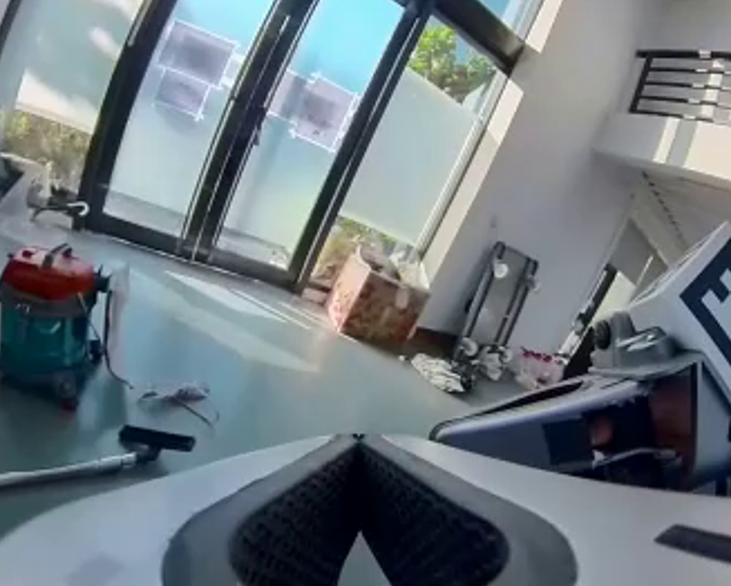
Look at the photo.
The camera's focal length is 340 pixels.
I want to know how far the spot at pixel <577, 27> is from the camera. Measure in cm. 218.2 cm
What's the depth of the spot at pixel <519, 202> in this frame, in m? 2.684 m
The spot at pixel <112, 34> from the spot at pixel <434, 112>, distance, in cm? 239.4 cm
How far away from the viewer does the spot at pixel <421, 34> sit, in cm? 214.2 cm
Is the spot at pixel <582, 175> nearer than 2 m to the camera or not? No
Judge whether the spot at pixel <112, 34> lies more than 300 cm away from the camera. No
